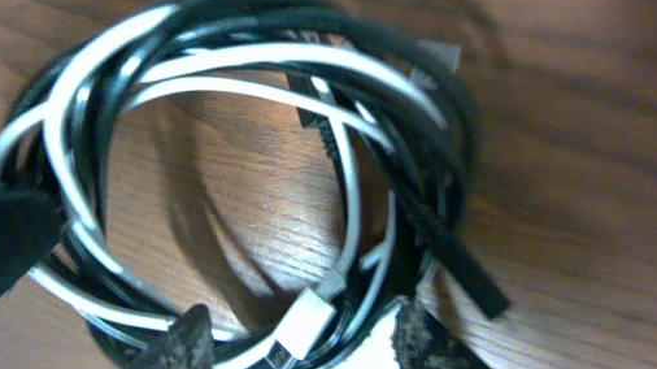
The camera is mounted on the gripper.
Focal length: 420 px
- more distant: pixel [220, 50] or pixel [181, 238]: Pixel [181, 238]
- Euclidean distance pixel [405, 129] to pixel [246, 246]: 0.072 m
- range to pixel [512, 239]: 0.120 m
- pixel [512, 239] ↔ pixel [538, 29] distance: 0.057 m
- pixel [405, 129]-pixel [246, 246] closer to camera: Pixel [405, 129]
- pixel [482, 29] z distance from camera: 0.121 m
